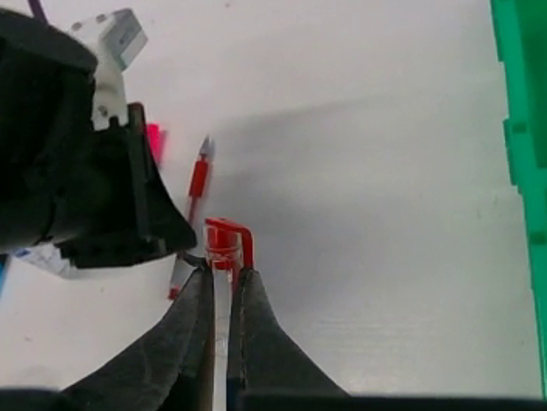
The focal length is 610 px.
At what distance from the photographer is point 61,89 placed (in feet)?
0.879

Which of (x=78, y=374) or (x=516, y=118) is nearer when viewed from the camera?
(x=516, y=118)

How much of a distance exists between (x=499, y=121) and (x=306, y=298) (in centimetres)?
17.4

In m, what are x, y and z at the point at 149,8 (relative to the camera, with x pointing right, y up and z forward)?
(-0.123, 0.195, 0.596)

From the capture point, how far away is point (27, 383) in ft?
1.542

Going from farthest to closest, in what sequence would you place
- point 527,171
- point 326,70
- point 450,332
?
point 326,70 → point 450,332 → point 527,171

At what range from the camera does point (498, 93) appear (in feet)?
1.368

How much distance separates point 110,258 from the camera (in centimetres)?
37.5

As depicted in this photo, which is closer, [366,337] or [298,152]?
[366,337]

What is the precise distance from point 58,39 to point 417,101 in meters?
0.262

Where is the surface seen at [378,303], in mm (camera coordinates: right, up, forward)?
(67, -62, 390)

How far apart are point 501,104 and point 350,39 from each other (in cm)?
13.2

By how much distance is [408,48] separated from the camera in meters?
0.460

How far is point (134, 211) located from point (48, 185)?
2.83 inches

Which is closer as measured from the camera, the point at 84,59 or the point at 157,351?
the point at 157,351

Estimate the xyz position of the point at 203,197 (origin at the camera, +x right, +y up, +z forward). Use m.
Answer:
(-0.055, 0.006, 0.476)

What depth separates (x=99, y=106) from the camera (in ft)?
1.169

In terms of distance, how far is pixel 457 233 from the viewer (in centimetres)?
38.9

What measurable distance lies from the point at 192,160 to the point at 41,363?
0.660 ft

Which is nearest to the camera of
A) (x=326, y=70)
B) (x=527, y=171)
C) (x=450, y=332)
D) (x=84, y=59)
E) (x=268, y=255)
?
(x=84, y=59)

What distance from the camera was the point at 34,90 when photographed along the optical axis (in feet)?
0.858

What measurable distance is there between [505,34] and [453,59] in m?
0.096

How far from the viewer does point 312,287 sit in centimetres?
41.1
